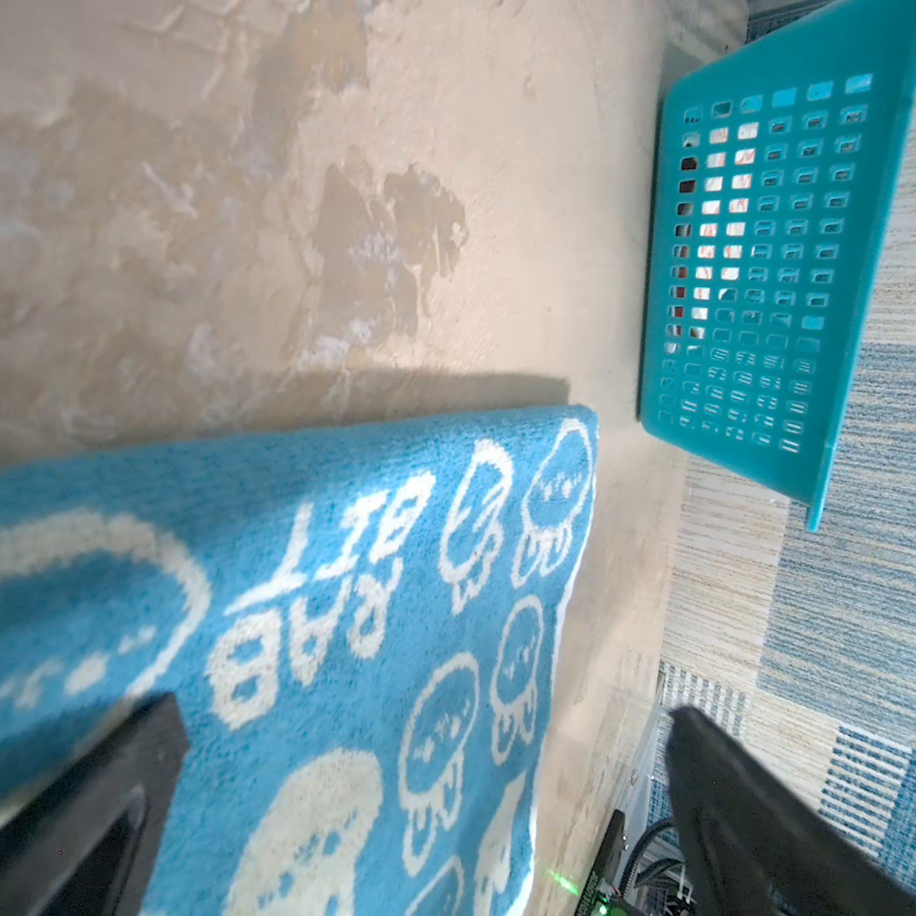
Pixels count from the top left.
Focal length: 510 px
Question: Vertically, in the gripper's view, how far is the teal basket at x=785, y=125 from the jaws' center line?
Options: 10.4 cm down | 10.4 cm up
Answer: 10.4 cm up

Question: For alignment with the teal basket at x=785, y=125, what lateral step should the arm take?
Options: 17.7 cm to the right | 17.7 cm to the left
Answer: 17.7 cm to the right

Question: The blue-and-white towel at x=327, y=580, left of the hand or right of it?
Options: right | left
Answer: left

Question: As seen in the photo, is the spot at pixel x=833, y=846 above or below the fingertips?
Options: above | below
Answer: below

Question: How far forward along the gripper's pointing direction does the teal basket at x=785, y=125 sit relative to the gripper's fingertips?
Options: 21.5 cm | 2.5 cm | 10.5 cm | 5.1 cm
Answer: 21.5 cm

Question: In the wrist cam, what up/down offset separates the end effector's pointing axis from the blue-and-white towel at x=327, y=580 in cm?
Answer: 0.6 cm up

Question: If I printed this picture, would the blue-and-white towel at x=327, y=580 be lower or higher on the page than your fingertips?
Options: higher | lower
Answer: higher

